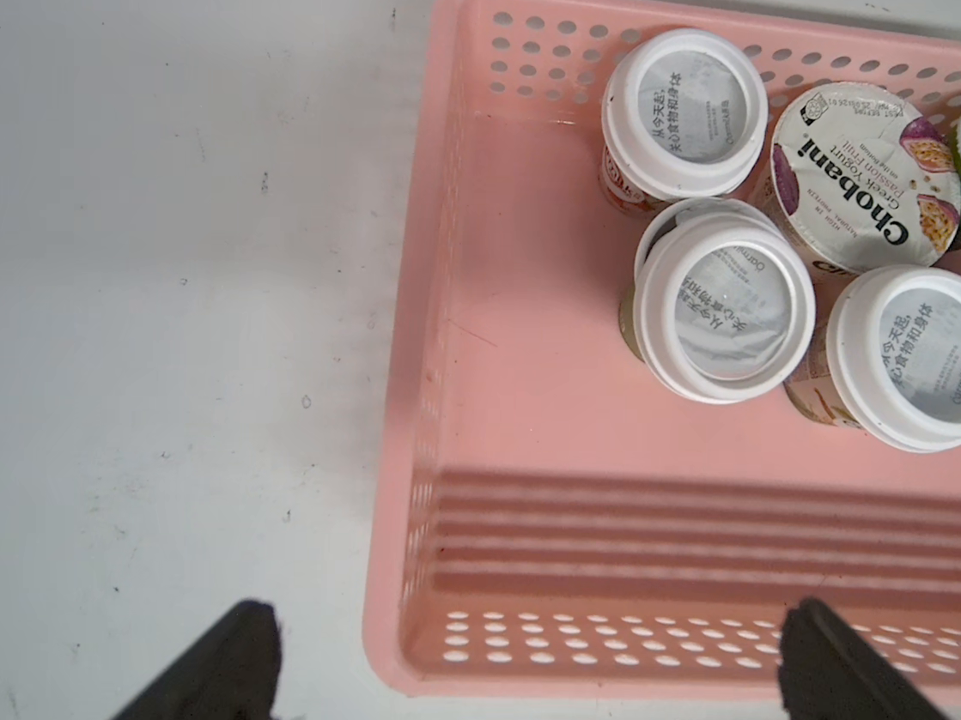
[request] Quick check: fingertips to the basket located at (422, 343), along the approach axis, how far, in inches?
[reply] 4.5
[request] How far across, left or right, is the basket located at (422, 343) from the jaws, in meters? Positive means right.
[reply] -0.039
